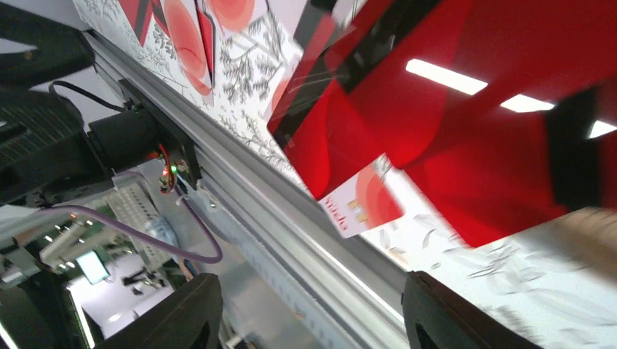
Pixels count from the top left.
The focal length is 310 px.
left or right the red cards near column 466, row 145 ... right
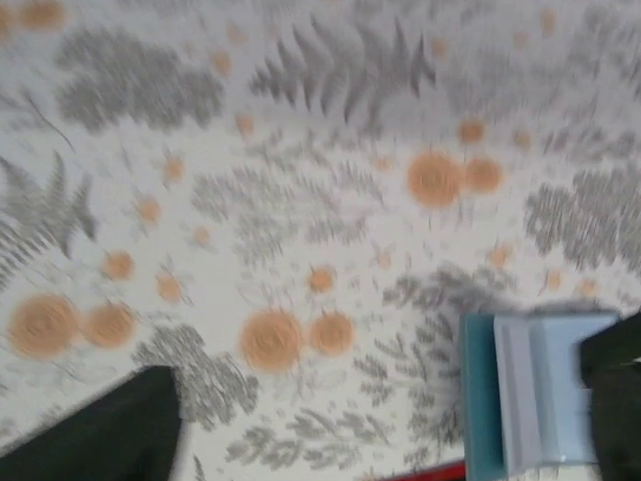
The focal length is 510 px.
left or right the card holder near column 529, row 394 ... right
